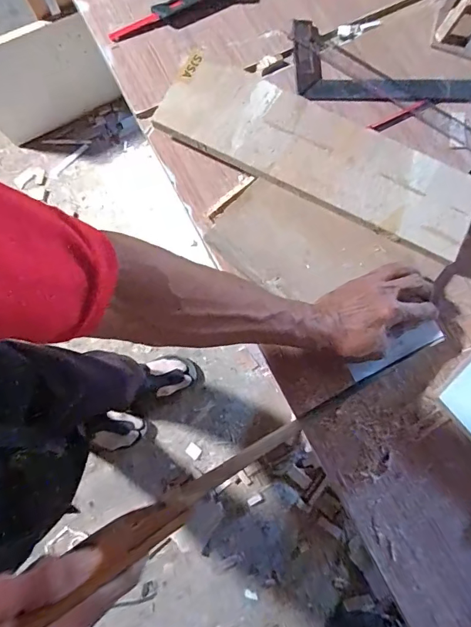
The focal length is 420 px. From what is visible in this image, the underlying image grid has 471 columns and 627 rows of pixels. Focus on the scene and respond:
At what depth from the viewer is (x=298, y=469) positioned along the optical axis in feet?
3.837

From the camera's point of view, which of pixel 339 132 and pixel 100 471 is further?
pixel 100 471

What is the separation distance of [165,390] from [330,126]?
86.3cm

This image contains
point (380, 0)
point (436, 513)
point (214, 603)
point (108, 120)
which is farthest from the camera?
point (108, 120)

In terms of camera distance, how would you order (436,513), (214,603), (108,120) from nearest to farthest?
(436,513) → (214,603) → (108,120)

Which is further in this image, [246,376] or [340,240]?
[246,376]

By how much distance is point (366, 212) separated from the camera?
1.537 ft

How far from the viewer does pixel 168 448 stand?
1.193m

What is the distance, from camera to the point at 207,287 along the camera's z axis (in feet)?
1.018

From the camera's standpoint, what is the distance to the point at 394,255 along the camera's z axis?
0.473m

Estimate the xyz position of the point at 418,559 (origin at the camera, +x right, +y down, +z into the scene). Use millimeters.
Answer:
(190, 253, 456)

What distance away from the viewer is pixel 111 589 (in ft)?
1.060

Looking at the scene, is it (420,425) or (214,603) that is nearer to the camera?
(420,425)

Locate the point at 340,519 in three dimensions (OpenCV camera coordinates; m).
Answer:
(0.276, 0.533, 1.147)

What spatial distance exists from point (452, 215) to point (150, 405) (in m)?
0.931

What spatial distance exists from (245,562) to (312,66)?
1155mm

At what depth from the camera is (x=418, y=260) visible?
473 millimetres

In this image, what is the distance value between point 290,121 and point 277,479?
96.5 centimetres

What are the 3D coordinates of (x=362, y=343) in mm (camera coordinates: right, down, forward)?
(121, 28, 403)

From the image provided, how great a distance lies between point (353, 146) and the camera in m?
0.476

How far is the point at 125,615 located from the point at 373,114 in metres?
1.267

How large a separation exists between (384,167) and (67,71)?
1.056 m

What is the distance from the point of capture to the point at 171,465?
1.201 meters
